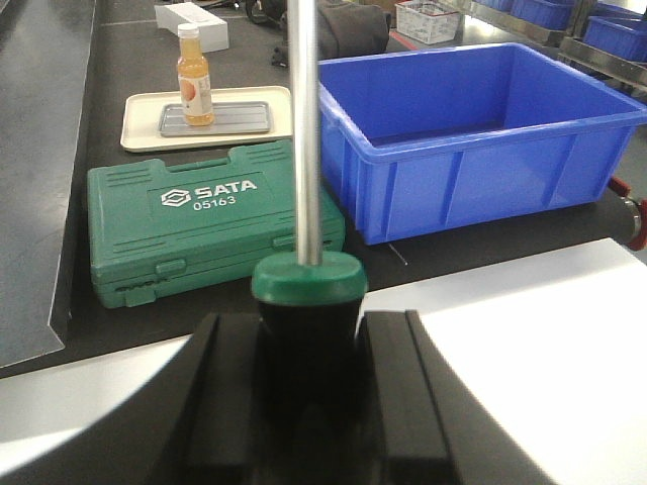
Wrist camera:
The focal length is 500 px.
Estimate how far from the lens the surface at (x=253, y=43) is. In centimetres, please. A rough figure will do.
About 148 centimetres.
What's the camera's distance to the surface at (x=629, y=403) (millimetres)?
About 597 millimetres.
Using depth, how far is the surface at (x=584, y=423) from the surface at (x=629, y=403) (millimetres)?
About 71 millimetres.
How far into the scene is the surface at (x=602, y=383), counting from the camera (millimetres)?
About 619 millimetres.
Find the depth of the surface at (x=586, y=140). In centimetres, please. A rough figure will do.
About 75 centimetres.
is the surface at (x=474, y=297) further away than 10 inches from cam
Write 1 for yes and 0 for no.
1
